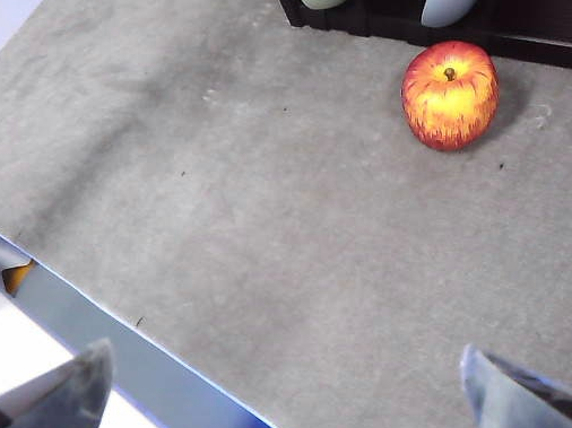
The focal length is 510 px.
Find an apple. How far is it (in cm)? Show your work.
Position in the image: (449, 89)
Endpoints: (449, 41), (449, 150)
Size in the image = 150 - 41 = 109 px
True size ~ 7.8 cm
Depth = focal length * true size / size in the image = 510 * 7.8 / 109 = 36.5 cm
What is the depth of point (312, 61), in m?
0.517
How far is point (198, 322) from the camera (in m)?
0.432
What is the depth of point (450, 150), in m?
0.411
